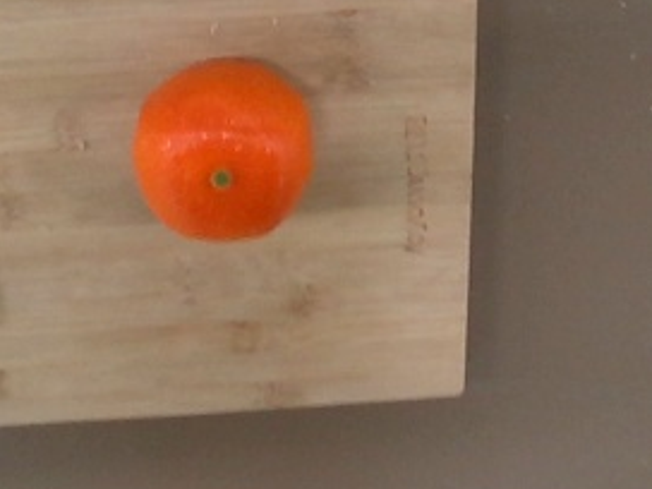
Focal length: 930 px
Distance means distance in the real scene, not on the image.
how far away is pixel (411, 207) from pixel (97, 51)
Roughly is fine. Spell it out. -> Six inches
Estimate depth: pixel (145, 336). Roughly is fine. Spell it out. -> Eighteen inches
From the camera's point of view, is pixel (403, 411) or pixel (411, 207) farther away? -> Pixel (403, 411)
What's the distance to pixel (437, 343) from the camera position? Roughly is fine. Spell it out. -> Eighteen inches
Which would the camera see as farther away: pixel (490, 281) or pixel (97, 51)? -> Pixel (490, 281)
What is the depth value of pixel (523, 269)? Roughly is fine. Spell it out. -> Eighteen inches
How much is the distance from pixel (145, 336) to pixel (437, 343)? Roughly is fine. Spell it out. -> Six inches
